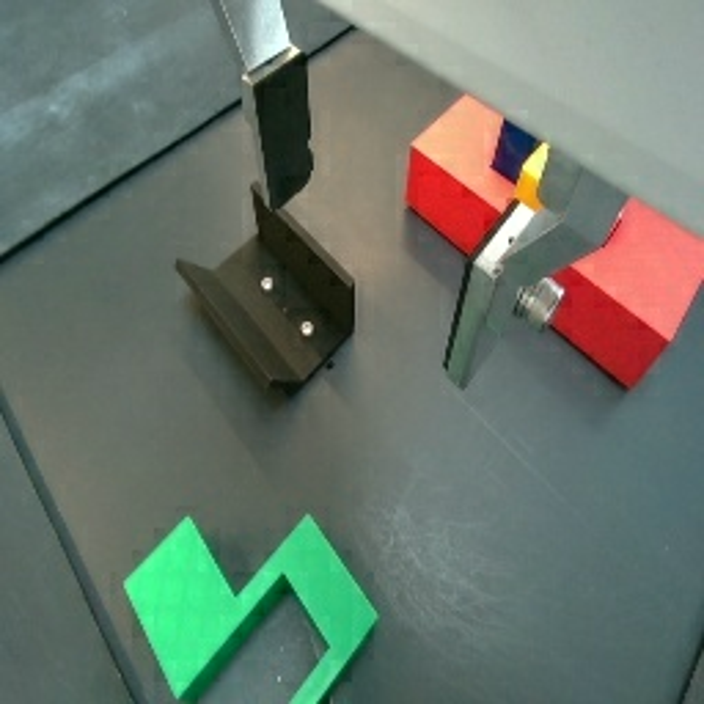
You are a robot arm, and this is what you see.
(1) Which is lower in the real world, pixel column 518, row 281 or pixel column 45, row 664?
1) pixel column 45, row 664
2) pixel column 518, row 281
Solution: 1
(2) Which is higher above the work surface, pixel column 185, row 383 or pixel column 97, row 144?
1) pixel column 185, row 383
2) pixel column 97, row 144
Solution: 2
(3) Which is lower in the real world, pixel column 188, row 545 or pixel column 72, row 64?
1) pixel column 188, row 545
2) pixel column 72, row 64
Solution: 1
